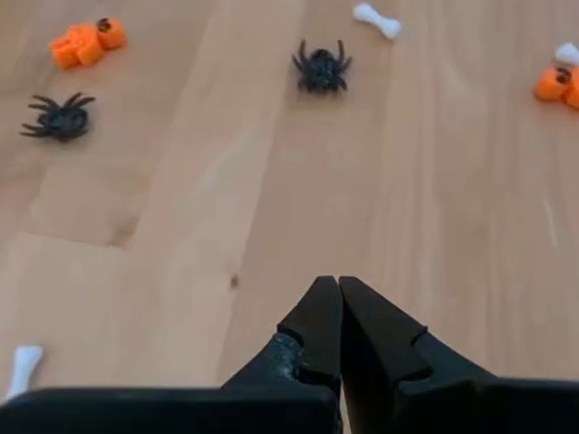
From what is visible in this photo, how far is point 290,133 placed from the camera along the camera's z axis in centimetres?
19.7

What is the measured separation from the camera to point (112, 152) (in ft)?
0.641

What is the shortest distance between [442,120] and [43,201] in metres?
0.174

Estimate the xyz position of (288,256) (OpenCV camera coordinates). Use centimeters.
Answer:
(0.0, 1.5, 17.1)

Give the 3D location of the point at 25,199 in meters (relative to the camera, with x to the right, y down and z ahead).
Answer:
(-0.110, -0.007, 0.187)

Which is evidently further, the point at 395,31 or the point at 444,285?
the point at 395,31

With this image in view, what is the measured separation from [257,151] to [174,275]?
0.208 ft

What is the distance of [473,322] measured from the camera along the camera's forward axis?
0.520 feet

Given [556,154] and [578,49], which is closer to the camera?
[556,154]

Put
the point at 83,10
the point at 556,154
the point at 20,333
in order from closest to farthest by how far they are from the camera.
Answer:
1. the point at 20,333
2. the point at 556,154
3. the point at 83,10

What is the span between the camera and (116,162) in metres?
0.193

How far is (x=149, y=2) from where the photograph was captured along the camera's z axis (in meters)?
0.235

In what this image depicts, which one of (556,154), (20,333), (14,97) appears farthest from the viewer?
(14,97)

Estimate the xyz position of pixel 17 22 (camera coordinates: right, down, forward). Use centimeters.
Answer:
(-14.0, -10.0, 23.1)

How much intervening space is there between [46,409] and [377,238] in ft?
0.489

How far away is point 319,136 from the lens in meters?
0.196

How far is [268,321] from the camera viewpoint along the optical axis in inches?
6.32

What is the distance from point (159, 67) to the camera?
21.6 centimetres

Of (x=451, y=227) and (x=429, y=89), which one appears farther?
(x=429, y=89)

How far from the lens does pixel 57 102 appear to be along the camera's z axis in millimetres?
208

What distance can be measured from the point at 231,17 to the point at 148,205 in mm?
110

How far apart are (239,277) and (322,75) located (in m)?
0.100

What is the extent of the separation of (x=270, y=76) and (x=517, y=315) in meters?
0.145
